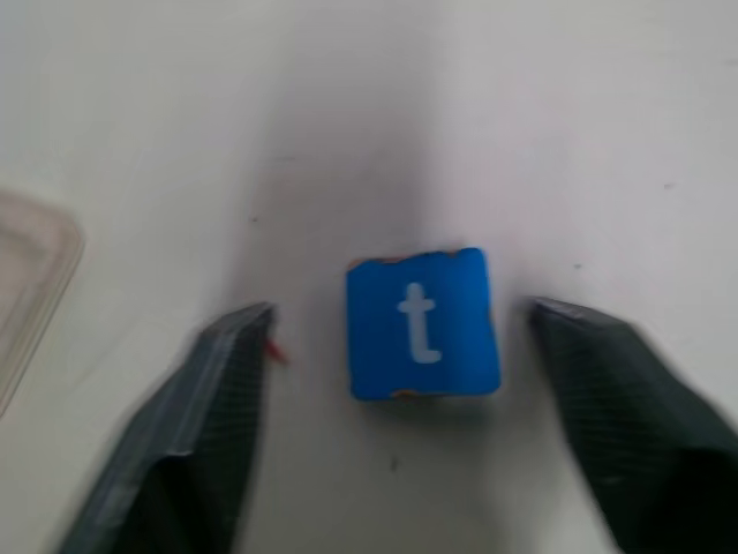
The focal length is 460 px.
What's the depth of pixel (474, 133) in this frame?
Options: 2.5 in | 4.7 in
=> 4.7 in
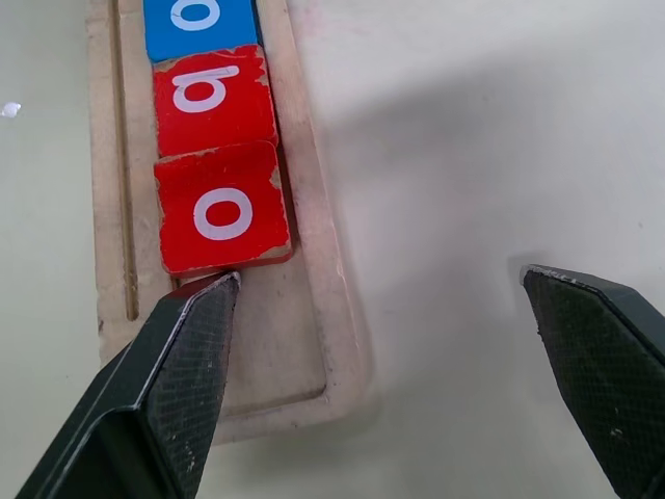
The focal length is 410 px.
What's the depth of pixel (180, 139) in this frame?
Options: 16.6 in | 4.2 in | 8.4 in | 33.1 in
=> 4.2 in
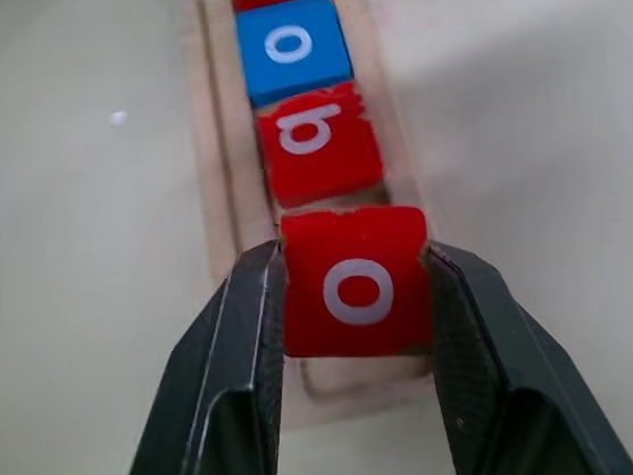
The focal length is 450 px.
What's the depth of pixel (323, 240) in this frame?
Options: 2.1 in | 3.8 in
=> 3.8 in
